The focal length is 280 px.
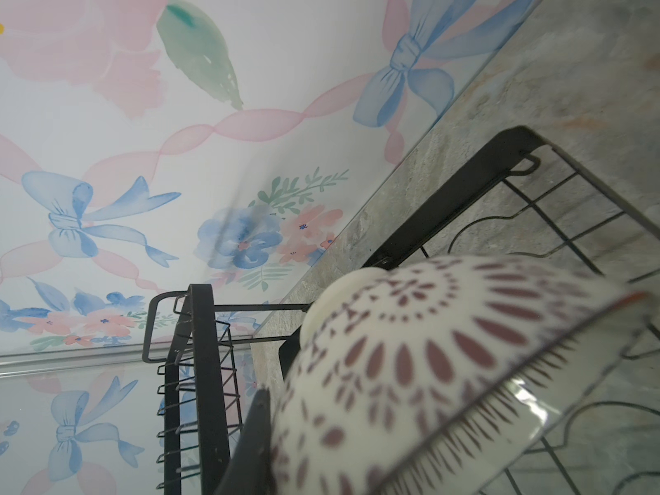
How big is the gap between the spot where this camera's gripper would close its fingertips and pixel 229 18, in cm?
25.5

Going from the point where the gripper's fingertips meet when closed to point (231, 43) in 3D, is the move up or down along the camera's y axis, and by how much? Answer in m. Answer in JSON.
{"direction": "up", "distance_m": 0.210}

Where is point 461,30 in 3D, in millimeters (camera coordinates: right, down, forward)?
(119, -190, 286)

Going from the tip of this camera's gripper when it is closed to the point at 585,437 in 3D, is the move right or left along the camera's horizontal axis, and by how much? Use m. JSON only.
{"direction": "right", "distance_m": 0.184}

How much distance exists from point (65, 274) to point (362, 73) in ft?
1.52

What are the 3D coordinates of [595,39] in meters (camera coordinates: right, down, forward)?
(0.192, -0.144, 0.246)

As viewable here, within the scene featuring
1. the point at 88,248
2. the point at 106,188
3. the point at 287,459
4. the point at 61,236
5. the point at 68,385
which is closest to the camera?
the point at 287,459

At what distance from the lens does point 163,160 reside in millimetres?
273

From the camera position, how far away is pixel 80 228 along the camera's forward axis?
29.9 cm

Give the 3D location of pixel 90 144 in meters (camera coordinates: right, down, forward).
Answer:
(-0.233, -0.094, 0.233)

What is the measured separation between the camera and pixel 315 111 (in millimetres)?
294

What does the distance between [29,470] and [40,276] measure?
35.9 cm

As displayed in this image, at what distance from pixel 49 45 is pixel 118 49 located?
47 millimetres

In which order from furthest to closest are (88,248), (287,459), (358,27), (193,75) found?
(88,248), (358,27), (193,75), (287,459)

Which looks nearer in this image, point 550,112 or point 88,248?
point 550,112

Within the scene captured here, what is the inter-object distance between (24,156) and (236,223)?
23.1cm

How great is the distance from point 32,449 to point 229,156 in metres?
0.63

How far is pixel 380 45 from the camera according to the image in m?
0.27

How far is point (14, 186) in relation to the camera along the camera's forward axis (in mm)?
233

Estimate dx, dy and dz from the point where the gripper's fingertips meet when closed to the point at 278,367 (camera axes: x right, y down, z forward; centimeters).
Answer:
(-9.9, 19.3, 49.7)

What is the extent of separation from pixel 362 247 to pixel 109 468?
0.62m

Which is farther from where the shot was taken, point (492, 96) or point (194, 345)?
point (492, 96)

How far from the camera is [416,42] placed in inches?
10.97

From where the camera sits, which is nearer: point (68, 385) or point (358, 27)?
point (358, 27)

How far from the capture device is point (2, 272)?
30.2cm

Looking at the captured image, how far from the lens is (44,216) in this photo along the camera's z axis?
10.59 inches

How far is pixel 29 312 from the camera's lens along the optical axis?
378 millimetres
